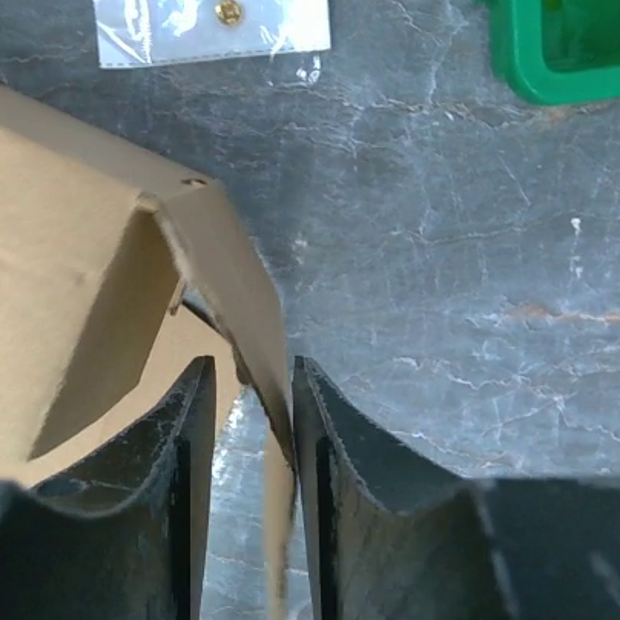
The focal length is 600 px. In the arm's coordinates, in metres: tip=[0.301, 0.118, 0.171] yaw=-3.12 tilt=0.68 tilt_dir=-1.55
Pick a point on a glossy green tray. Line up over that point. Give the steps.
Glossy green tray: pixel (610, 43)
Where the gripper would land: (253, 271)
Offset right in the picture ~ 0.165 m
Offset up in the picture ~ 0.106 m
Picture right, in the arm's axes = (cos(yaw), sin(yaw)) = (cos(-3.12), sin(-3.12)) = (-1.000, -0.022)
Picture up, in the arm's axes = (-sin(yaw), cos(yaw)) = (0.022, -1.000)
Move = offset right * picture right + offset up * picture up = 0.165 * (-1.000, -0.022) + 0.106 * (0.022, -1.000) = (-0.163, -0.110) m
New position = tip + move = (0.301, 0.118) + (-0.163, -0.110) = (0.138, 0.008) m
Length of the move = sqrt((-0.163)**2 + (-0.110)**2) = 0.197 m
Lined up before moving (within 0.02 m)? 0.197 >= 0.02, so no
